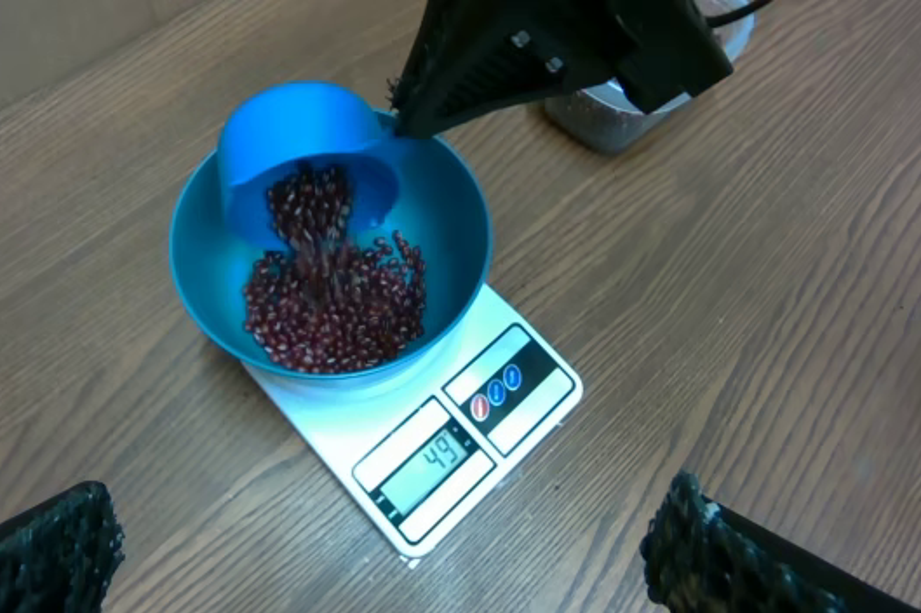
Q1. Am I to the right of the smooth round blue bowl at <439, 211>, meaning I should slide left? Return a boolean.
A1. false

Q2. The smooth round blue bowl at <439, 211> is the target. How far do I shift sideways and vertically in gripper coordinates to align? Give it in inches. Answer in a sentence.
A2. Aligning the claw with the smooth round blue bowl at <439, 211> in the gripper's frame takes 1.1 in right and 1.0 in down.

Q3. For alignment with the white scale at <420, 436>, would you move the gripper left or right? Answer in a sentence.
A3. Relative to the gripper, the white scale at <420, 436> is on the right.

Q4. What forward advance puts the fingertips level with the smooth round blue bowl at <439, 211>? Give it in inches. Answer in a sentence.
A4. The approach depth from the fingertips to the smooth round blue bowl at <439, 211> is about 10.7 in.

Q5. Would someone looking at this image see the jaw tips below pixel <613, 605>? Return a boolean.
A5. False.

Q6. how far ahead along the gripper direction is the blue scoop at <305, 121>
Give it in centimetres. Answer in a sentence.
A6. In the pointing direction, the distance still to close between the jaws and the blue scoop at <305, 121> is 17.8 cm.

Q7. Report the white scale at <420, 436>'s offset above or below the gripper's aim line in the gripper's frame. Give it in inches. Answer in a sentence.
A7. The gripper's vertical error to the white scale at <420, 436>, expressed in its own frame, is 5.4 in down.

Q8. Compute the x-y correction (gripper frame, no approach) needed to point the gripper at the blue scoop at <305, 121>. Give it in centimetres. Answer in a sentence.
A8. Aligning the claw with the blue scoop at <305, 121> in gripper coordinates takes 3.7 cm left and 4.1 cm up.

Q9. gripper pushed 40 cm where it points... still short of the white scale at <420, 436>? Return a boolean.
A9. false

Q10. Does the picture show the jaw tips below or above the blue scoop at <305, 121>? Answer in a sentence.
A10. In the picture, the jaw tips are below the blue scoop at <305, 121>.

